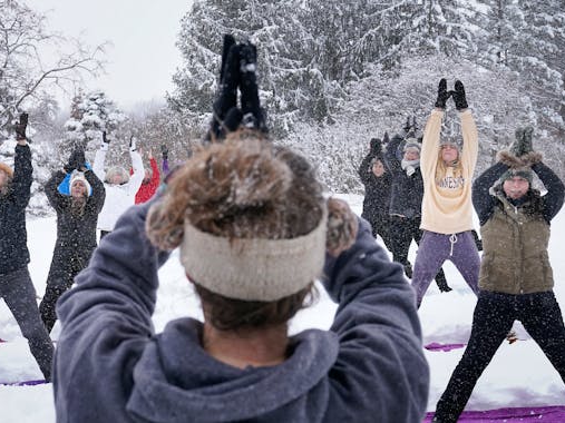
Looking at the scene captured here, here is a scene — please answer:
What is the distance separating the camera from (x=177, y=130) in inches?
832

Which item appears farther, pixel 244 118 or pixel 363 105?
pixel 363 105

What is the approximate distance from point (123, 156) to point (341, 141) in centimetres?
881

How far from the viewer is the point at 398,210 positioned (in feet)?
20.4

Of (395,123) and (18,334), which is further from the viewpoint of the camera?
(395,123)

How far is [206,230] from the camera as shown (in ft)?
2.96

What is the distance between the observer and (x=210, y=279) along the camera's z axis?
927 millimetres

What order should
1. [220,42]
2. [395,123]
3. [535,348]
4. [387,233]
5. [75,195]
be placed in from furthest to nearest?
[220,42] → [395,123] → [387,233] → [75,195] → [535,348]

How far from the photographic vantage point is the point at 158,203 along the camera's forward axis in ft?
3.51

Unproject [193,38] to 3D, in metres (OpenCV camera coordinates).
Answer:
(-3.59, -6.97, 21.73)

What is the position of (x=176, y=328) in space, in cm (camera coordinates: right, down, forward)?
(-19, 21, 97)

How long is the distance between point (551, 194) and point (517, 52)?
25127 millimetres

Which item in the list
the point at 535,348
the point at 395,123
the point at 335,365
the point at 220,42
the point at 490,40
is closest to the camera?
the point at 335,365

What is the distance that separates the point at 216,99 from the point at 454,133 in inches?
711

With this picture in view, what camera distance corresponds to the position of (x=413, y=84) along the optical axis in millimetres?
18123

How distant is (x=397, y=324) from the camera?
3.58 feet

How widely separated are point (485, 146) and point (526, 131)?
16.2 metres

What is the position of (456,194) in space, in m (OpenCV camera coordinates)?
(1.52, -0.15, 4.75)

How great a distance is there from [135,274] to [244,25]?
75.1 feet

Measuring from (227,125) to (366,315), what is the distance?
18.5 inches

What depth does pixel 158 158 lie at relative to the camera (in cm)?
1896

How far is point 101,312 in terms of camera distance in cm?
107

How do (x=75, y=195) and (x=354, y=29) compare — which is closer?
(x=75, y=195)
